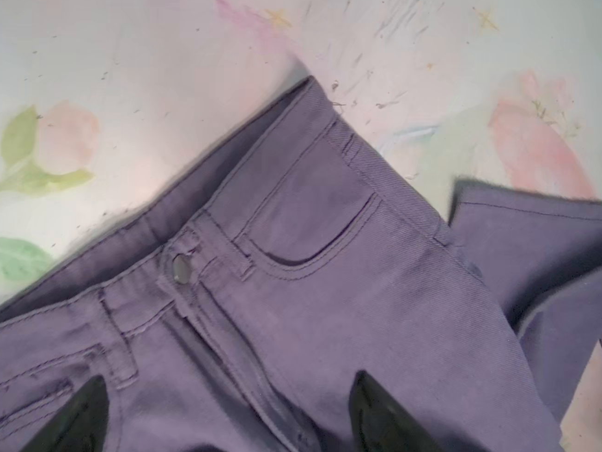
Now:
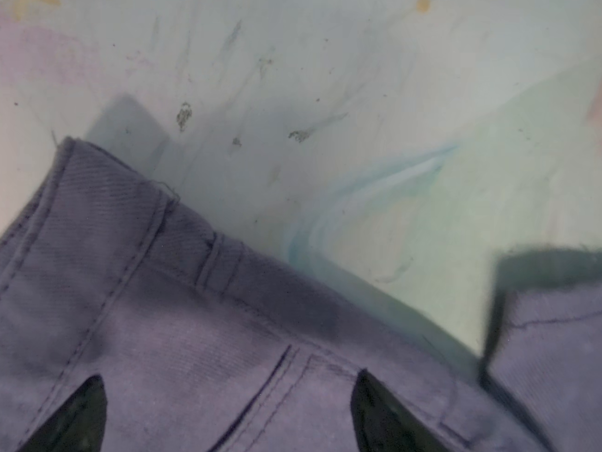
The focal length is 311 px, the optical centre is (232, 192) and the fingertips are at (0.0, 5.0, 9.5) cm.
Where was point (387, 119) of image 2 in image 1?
[413, 108]
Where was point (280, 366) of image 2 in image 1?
[368, 202]
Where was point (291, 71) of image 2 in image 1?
[379, 79]
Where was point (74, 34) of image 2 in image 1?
[295, 40]
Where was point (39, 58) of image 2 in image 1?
[279, 46]
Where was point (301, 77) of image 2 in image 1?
[383, 82]
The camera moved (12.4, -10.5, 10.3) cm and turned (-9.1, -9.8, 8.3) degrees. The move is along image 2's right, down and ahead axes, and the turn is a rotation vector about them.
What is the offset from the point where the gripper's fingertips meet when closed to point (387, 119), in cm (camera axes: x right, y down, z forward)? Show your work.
In image 1: (413, 108)
Lens distortion: small
Without the rotation = (413, 108) rotated by (9.1, 9.8, -8.3) degrees = (488, 1)
Disparity in y = 1 - 119 = -118 px
Pixels from centre = 1 - 192 = -191 px
Depth = (focal length * move down - pixels from centre * move ahead) / disparity = (311 * (-10.5) - (-191) * 10.3) / (-118) = (-3265.5 - (-1967.3)) / (-118) = -1298.2 / (-118) = 11.0 cm
Right of the camera ~ 5.5 cm
Down from the camera ~ -2.4 cm
Offset = (right, down, depth) - fingertips = (5.5, -2.4, 11.0) - (0.0, 5.0, 9.5) = (5.5, -7.4, 1.5) cm
If I closed now, would that point be between the fingertips? no
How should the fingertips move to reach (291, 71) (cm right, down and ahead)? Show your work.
In image 1: (379, 79)
Lens distortion: small
Without the rotation = (379, 79) rotated by (9.1, 9.8, -8.3) degrees = (441, -26)
Disparity in x = 441 - 291 = 150 px
Pixels from centre = 441 - 232 = 209 px
Depth = (focal length * move right - pixels from centre * move ahead) / disparity = (311 * 12.4 - 209 * 10.3) / 150 = (3856.4 - 2152.7) / 150 = 1703.7 / 150 = 11.4 cm
Right of the camera ~ 2.2 cm
Down from the camera ~ -4.2 cm
Offset = (right, down, depth) - fingertips = (2.2, -4.2, 11.4) - (0.0, 5.0, 9.5) = (2.2, -9.2, 1.9) cm
If I closed now, would that point be between the fingertips? no
